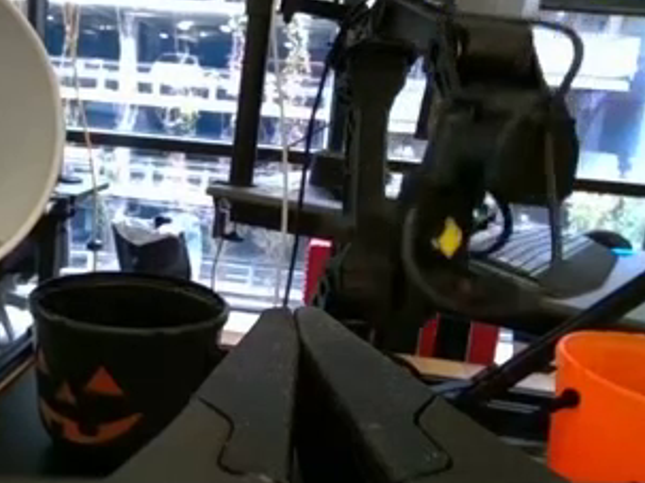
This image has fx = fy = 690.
The camera sees pixel (592, 377) at a depth of 57.3 cm.
Looking through the camera, pixel (369, 386) is about 7.9 cm away.
In camera coordinates, pixel (279, 43) has a depth of 121.3 cm.
Pixel (339, 286) has a depth from the camera of 74.8 cm.
